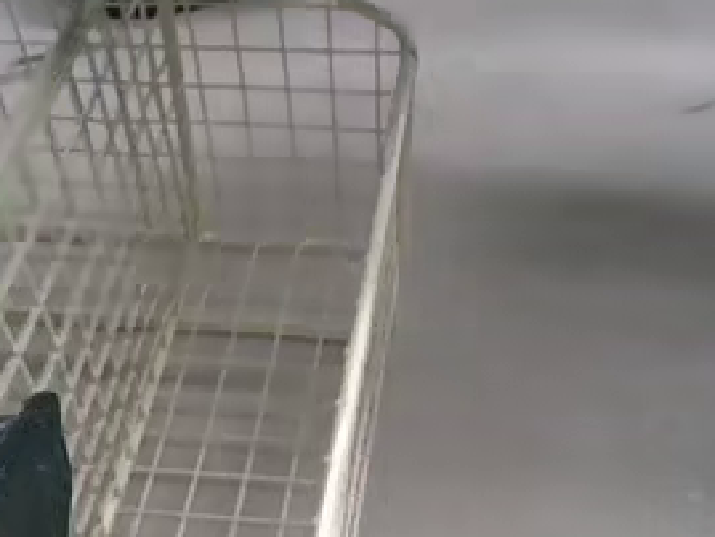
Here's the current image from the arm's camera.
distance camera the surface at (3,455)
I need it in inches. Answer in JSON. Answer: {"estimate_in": 3.2}
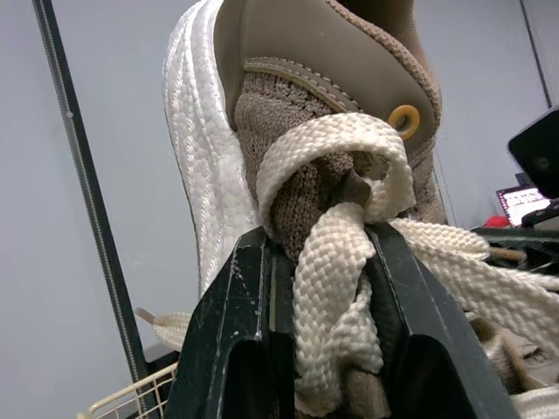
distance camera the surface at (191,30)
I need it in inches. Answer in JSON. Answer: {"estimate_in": 5.0}
